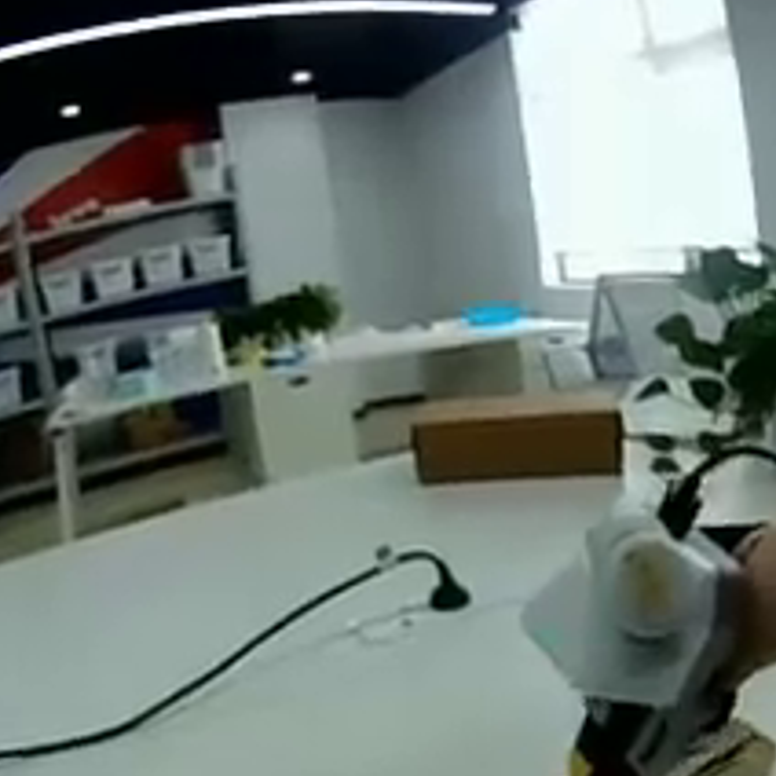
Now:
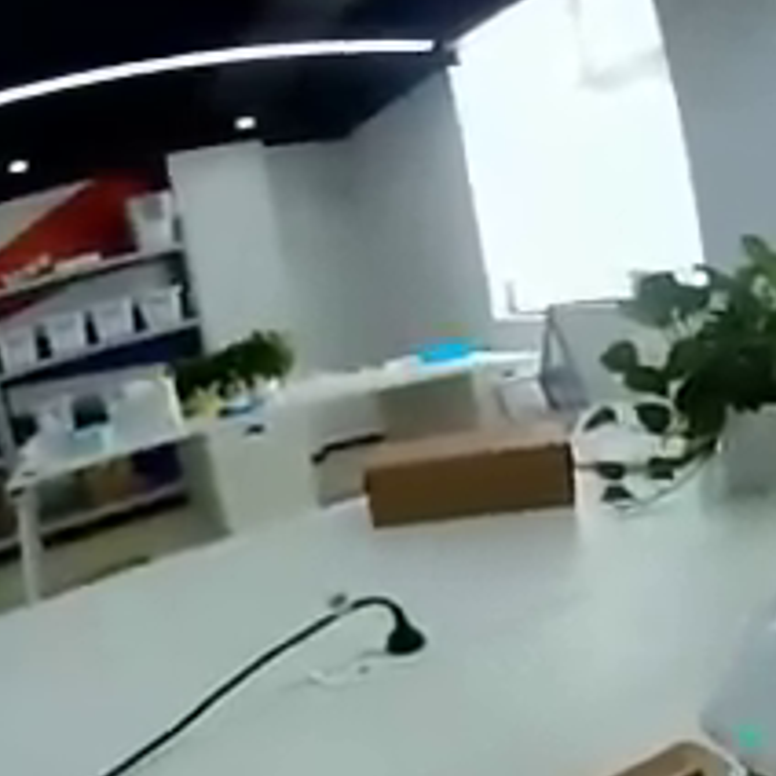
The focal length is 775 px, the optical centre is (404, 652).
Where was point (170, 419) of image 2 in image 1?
[214, 367]
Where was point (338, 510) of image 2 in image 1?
[380, 466]
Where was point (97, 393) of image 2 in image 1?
[141, 338]
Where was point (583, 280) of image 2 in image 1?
[632, 254]
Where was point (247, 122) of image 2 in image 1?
[302, 76]
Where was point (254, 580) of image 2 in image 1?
[294, 529]
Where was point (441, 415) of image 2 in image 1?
[485, 379]
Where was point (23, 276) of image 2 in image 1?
[71, 219]
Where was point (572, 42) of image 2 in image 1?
[636, 14]
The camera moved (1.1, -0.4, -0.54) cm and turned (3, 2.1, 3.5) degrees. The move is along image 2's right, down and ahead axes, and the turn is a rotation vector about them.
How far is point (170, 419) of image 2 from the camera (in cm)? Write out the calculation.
Match in image 1: (214, 367)
Lens distortion: too large to triangulate
Depth by eye ≈ 325.7 cm
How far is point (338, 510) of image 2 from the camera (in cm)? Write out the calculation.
Match in image 1: (380, 466)
Lens distortion: small
With the camera's turn undone = (380, 466) rotated by (-3, -2.1, -3.5) degrees = (342, 511)
Disparity in x = 342 - 338 = 4 px, too small to triangulate
Depth by eye ≈ 126.6 cm
